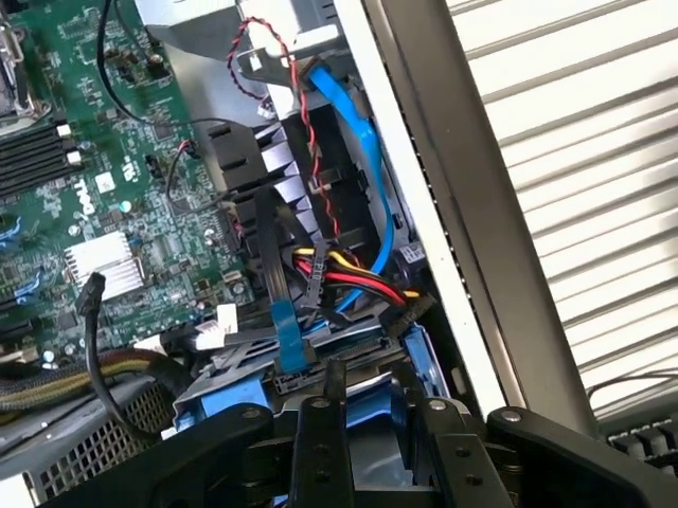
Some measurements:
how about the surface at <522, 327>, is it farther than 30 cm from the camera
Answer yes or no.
no

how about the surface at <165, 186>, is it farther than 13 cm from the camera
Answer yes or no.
yes

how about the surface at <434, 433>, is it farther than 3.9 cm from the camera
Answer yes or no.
yes

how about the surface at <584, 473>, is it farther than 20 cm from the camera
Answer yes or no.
no

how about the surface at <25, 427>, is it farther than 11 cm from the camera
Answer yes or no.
yes

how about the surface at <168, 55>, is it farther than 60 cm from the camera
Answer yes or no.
no

